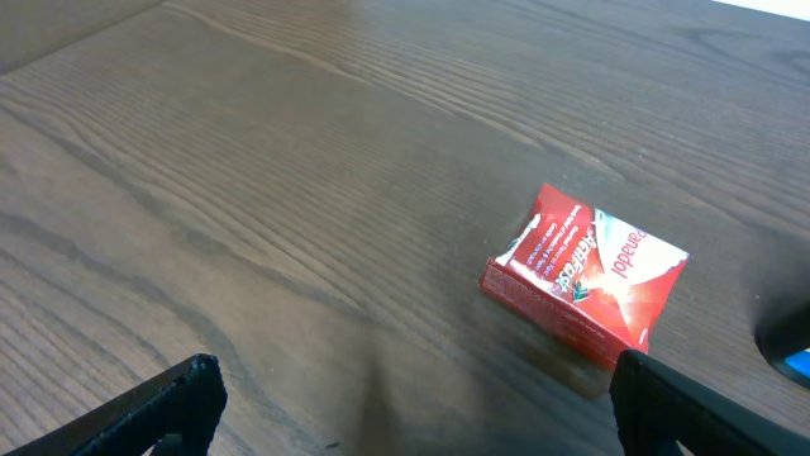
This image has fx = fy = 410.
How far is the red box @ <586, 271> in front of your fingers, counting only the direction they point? 10.3 cm
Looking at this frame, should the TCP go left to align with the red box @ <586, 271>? no
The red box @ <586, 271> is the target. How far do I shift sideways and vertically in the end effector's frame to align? right by 8.9 cm, then down by 3.7 cm
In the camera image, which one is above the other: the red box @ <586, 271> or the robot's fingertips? the red box @ <586, 271>
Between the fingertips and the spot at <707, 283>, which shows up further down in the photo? the fingertips
